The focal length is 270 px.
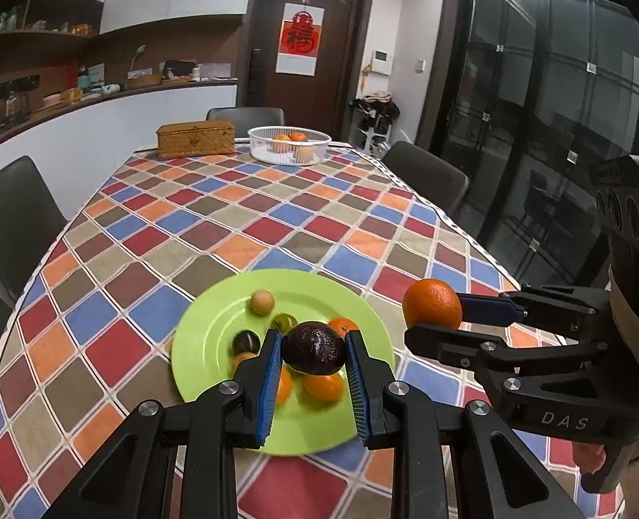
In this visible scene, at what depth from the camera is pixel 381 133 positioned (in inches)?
78.24

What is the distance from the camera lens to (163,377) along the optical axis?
8.42 inches

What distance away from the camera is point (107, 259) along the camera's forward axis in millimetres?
329

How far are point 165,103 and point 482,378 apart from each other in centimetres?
198.6

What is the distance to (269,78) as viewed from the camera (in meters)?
1.851

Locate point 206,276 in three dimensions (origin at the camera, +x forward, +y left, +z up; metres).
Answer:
(0.336, 0.149, -0.022)

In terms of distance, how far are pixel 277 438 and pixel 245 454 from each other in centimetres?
3.3

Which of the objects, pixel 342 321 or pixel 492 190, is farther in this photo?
pixel 492 190

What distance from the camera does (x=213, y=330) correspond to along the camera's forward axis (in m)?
0.258

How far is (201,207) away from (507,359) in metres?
0.524

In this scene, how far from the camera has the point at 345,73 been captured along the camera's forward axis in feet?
6.414

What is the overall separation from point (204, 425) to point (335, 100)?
2550mm

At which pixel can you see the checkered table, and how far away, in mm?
(210, 233), 417 mm

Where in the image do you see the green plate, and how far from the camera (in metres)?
(210, 344), 0.246 metres

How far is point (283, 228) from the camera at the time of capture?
461 millimetres

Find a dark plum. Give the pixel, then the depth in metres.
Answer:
(246, 342), 0.238 metres

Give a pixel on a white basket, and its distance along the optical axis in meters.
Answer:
(290,156), 0.718 meters

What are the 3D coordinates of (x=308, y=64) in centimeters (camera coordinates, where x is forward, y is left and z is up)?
(186.1, 8.2, 164.5)

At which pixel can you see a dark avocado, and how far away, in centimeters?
(315, 348), 10.6 centimeters

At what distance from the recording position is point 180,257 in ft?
1.180

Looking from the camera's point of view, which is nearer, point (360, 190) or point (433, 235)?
point (433, 235)

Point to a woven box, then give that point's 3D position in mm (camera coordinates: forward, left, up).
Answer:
(196, 138), at (722, 379, 378)

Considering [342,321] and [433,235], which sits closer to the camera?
[342,321]
